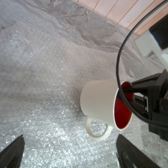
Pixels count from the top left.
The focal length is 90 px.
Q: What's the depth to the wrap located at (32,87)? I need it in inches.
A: 7.4 inches
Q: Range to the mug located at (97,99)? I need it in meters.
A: 0.171 meters
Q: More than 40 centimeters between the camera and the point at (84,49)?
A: no
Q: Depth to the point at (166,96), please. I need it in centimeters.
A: 14.2 centimeters
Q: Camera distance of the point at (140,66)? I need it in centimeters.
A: 44.8 centimeters
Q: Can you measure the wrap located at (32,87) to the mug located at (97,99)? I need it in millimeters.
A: 137 millimeters
